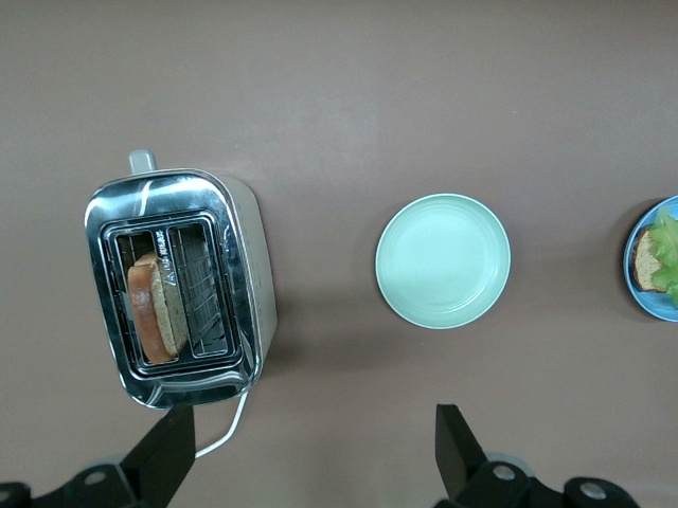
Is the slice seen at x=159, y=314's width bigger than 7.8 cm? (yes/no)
No.
